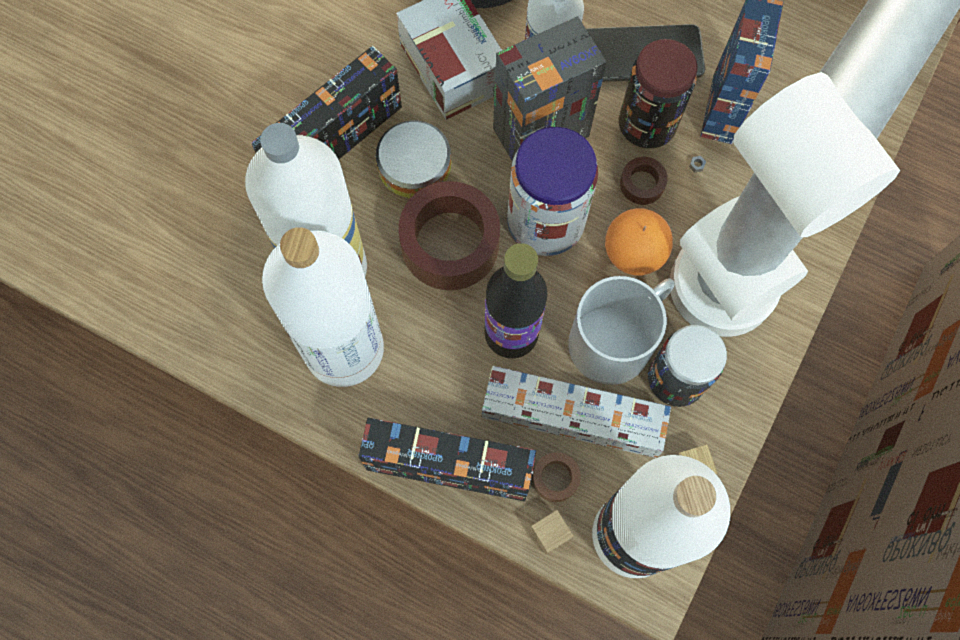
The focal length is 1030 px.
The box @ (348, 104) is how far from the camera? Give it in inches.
44.2 inches
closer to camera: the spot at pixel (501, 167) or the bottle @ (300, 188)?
the bottle @ (300, 188)
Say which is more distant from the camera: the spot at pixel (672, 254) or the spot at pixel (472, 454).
the spot at pixel (672, 254)
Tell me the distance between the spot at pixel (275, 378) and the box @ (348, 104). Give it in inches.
12.1 inches
